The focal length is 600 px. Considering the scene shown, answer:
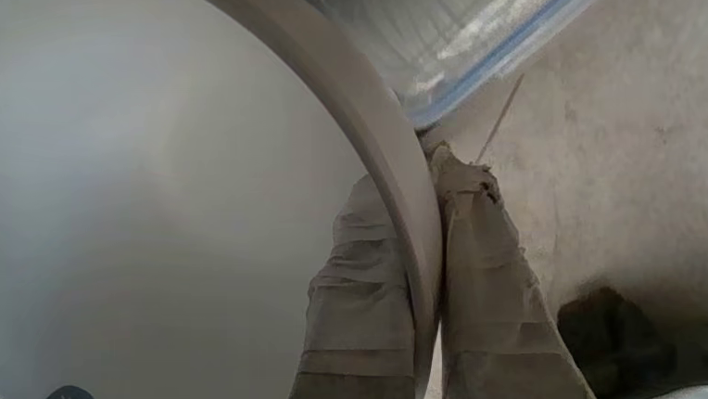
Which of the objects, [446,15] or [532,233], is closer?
[446,15]

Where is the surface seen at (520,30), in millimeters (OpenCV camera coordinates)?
(95, -97, 340)

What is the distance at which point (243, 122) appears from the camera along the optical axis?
134 millimetres

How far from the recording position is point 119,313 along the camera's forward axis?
0.14 metres

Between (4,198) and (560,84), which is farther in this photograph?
(560,84)

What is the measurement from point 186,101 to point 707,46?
1.871 feet

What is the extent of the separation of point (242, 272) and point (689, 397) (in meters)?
0.42

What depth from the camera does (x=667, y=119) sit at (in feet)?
1.93

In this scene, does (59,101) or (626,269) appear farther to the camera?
(626,269)

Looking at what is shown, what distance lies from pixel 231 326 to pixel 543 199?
58.7 cm

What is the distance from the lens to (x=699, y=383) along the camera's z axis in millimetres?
427

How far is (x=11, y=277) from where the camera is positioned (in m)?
0.13

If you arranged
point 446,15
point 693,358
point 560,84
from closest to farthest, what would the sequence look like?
point 446,15, point 693,358, point 560,84

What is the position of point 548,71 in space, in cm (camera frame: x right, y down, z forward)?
(20.3, -13.3, 61.9)

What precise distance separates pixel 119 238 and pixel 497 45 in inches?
10.41

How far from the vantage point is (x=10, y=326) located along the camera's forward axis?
12.9 cm

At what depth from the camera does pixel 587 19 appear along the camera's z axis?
22.97 inches

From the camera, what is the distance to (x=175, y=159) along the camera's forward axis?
0.446 ft

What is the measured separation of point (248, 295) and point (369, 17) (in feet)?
0.88

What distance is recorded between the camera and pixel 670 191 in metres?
0.61

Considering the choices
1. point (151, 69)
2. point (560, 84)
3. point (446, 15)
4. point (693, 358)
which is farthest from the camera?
point (560, 84)

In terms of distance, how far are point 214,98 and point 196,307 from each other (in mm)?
51

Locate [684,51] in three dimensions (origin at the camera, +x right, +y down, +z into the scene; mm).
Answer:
(315, -141, 558)
